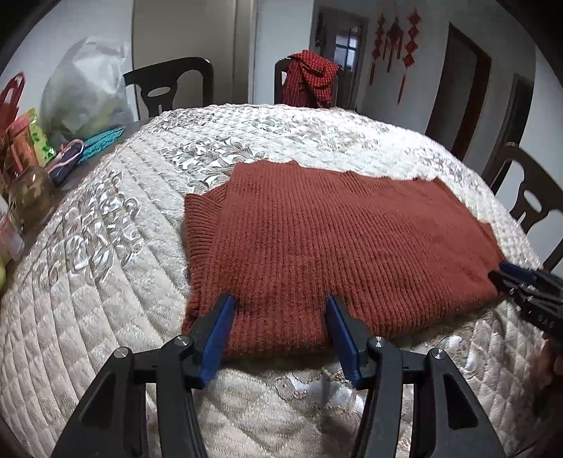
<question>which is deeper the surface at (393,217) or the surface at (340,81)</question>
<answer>The surface at (340,81)</answer>
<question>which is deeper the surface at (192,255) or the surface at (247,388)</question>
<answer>The surface at (192,255)</answer>
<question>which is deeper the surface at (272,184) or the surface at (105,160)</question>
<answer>The surface at (105,160)</answer>
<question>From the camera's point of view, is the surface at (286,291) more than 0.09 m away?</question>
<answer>Yes</answer>
